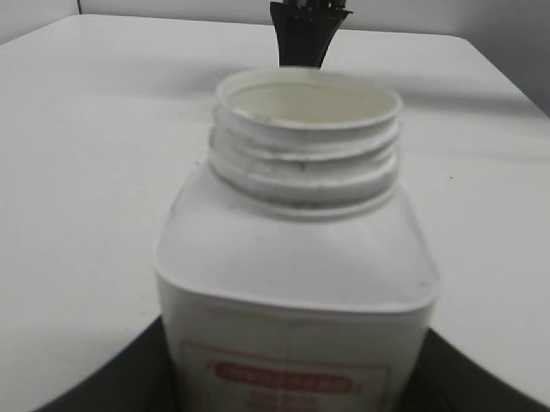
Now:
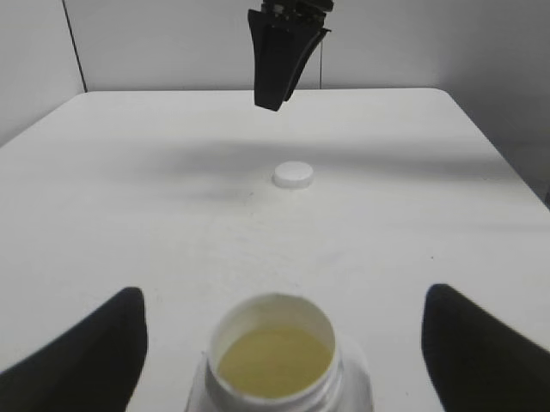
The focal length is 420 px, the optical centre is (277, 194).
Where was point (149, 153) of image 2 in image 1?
[145, 67]
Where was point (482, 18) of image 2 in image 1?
out of view
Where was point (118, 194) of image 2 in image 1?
[109, 100]
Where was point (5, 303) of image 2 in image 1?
out of view
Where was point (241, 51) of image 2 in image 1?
out of view
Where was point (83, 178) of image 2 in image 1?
[71, 83]
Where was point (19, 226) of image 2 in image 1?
out of view
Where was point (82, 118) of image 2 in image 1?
[74, 34]
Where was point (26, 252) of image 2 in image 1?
out of view
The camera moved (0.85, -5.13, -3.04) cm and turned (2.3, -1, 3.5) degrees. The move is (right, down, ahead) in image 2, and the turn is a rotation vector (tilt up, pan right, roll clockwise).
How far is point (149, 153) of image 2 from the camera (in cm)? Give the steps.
In image 1: (145, 67)
Lens distortion: small
With the camera's turn undone = (145, 67) rotated by (-2.3, 1, -3.5) degrees = (148, 94)
Parallax in y = 94 - 153 = -59 px
Pixels from centre = 94 - 194 = -100 px
Depth = (focal length * move down - pixels from centre * move ahead) / parallax = (420 * (-5.13) - (-100) * (-3.04)) / (-59) = (-2154.6 - 304) / (-59) = -2458.6 / (-59) = 41.7 cm
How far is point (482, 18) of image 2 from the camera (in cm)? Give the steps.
In image 1: out of view, so can't triangulate
Depth ≈ 57.6 cm
